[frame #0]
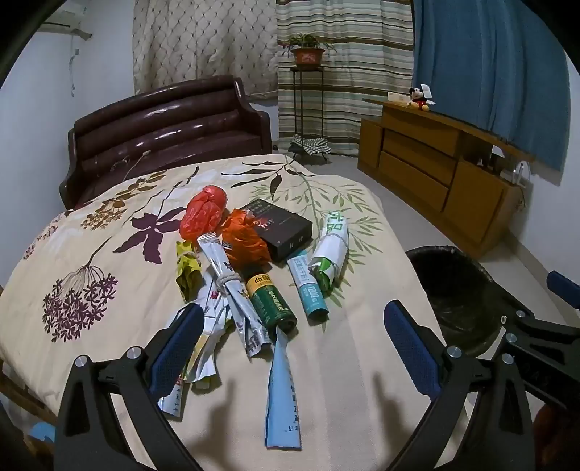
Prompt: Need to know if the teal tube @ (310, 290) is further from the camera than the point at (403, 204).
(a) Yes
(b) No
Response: b

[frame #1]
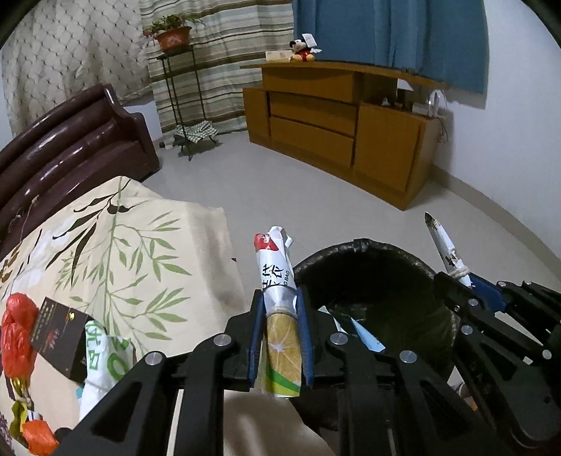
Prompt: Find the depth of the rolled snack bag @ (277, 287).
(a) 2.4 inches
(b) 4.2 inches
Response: b

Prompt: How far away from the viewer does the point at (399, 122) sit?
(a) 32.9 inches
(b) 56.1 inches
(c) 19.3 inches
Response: a

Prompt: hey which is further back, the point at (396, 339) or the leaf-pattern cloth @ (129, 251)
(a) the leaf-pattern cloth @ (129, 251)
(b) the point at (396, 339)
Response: b

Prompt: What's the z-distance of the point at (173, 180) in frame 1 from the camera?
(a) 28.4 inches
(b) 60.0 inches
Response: b

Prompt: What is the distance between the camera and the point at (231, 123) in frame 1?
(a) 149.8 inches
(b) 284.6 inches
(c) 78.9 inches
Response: c

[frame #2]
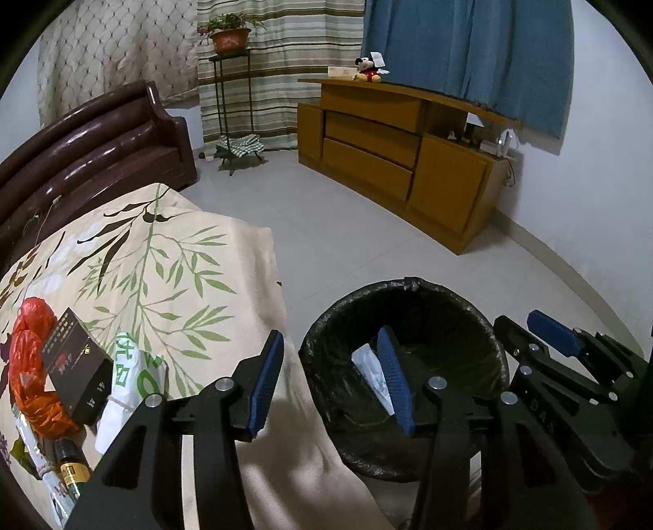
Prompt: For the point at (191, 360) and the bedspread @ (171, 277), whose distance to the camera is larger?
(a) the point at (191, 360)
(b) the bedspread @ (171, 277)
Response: b

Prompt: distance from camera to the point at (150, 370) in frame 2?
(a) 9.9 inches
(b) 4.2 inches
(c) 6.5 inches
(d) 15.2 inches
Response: b

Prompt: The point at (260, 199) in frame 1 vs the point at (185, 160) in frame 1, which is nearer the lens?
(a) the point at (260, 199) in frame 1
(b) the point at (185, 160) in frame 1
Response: a

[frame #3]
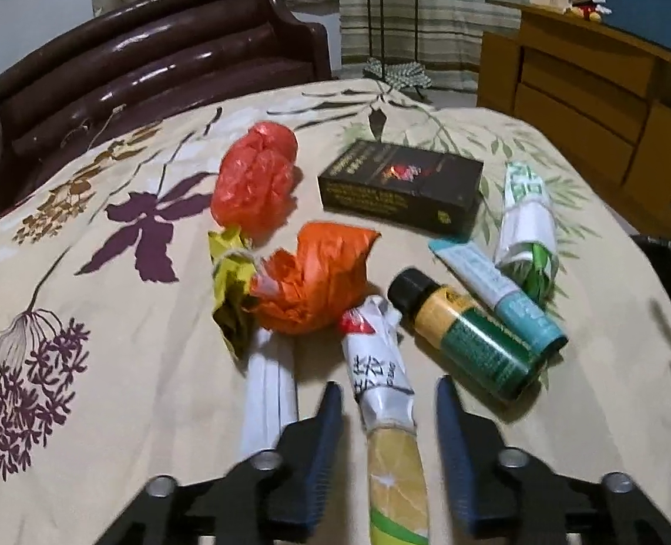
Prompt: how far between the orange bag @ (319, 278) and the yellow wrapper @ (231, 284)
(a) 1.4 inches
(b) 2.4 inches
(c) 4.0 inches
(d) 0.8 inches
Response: a

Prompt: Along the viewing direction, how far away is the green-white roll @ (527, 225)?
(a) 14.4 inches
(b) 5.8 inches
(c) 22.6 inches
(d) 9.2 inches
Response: b

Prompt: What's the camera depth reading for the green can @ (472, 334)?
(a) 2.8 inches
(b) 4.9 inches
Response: b

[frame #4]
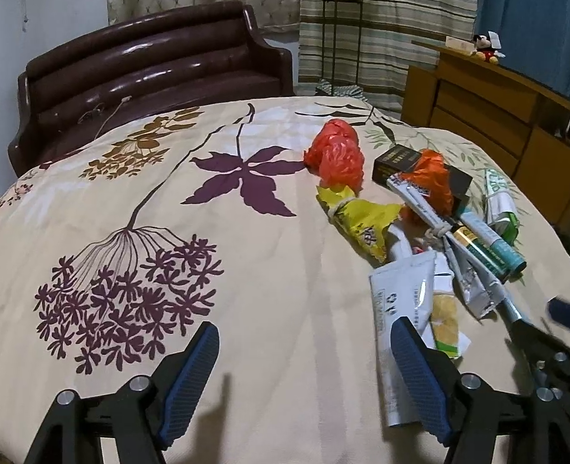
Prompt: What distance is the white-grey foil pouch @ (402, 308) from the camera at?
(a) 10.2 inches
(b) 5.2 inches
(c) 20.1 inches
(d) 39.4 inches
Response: b

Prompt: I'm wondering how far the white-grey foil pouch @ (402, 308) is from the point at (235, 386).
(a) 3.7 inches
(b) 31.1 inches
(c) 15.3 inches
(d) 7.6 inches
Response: a

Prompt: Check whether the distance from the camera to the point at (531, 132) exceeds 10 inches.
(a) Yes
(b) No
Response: a

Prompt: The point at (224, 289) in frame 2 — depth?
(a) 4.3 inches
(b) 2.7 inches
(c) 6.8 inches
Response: c

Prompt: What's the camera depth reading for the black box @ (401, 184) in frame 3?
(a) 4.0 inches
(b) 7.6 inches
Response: b

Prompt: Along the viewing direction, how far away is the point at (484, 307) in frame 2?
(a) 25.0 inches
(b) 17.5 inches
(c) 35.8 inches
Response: c

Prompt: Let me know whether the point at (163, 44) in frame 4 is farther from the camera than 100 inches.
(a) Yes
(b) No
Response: b

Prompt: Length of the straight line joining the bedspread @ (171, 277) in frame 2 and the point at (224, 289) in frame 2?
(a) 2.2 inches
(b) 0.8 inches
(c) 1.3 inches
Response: a

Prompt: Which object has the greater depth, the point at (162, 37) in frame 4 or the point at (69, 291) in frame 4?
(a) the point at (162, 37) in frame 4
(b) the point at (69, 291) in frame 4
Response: a

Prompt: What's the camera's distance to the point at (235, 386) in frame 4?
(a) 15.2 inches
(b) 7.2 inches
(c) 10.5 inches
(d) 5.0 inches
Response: d

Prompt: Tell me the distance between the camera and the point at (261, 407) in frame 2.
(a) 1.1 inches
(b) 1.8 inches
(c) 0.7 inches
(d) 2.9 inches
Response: d

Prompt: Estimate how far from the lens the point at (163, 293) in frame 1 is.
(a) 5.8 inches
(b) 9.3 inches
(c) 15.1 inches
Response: a

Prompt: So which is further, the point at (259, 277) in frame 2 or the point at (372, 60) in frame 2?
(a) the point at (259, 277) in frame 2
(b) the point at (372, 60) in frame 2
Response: b

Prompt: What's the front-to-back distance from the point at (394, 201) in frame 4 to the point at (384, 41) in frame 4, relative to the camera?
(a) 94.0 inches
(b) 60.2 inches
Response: b

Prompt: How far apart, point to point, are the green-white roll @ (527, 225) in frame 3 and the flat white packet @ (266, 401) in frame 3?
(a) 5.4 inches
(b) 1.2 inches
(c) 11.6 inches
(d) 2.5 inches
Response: a

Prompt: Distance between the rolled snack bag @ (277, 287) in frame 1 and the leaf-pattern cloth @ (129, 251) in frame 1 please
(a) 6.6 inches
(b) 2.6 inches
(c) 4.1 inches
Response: a

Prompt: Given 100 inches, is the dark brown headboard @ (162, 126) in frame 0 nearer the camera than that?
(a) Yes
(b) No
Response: a

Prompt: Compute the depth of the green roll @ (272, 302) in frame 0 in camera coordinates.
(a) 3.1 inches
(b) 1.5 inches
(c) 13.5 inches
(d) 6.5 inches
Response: d

